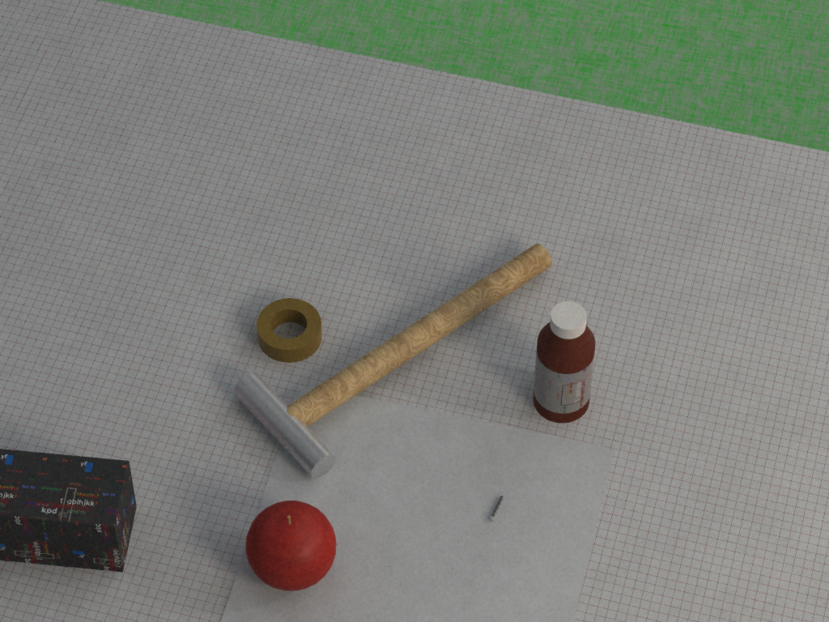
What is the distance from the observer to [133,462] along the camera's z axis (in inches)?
82.28

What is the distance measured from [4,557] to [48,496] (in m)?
0.08

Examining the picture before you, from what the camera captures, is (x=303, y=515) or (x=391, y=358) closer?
(x=303, y=515)

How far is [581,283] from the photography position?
7.242ft

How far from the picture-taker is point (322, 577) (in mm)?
1994

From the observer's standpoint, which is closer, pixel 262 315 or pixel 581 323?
pixel 581 323

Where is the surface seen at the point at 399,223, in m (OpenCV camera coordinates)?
(-0.014, -0.080, 2.248)

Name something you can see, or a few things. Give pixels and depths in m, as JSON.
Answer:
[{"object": "hammer", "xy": [378, 364], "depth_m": 2.122}]

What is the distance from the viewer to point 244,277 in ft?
7.25

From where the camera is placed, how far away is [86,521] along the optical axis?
1.97 m

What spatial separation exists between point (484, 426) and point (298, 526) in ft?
0.73

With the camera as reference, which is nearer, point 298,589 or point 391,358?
point 298,589

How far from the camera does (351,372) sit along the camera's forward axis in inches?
83.24

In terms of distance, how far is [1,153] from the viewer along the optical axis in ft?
7.54

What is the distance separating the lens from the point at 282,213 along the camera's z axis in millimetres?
2255

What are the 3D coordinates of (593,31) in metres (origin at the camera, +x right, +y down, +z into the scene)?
(0.255, -0.397, 3.471)

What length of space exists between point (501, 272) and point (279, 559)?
37.0 cm

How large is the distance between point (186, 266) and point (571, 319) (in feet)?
1.28
